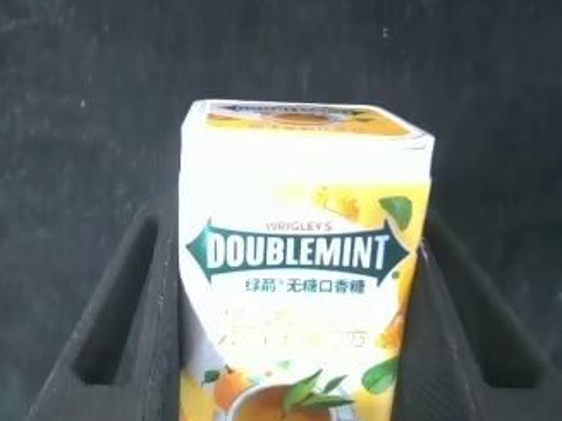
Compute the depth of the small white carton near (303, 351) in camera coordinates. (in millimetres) 100 mm from the camera.
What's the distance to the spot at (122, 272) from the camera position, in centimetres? 9.6 cm.
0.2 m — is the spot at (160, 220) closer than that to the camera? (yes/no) yes
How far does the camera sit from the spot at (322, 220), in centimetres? The depth is 9.2 cm.
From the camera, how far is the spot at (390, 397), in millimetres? I'd say 106 mm.
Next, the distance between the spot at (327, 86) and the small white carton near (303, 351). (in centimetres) About 5.7 cm.
